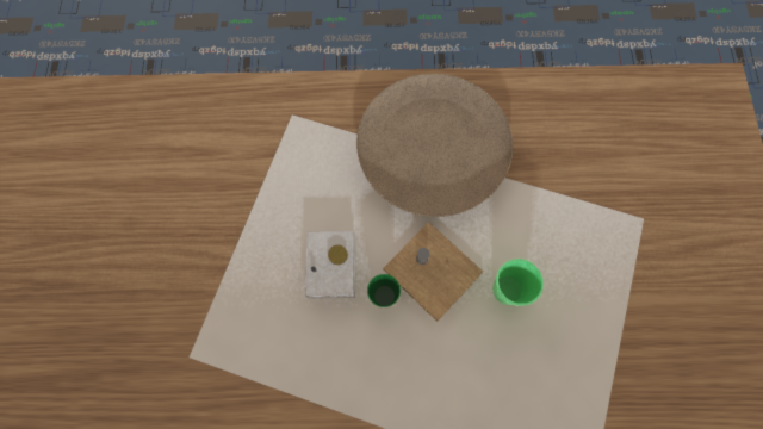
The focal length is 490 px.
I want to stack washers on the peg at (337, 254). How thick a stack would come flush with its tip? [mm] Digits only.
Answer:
8
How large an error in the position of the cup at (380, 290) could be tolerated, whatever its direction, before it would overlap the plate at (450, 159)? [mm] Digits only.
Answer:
116
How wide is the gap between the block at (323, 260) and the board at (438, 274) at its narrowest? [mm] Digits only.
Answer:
45
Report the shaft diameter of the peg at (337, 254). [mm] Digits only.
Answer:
31
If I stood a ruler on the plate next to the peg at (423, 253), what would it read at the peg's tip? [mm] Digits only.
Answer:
38
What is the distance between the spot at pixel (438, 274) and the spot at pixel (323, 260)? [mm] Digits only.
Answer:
183
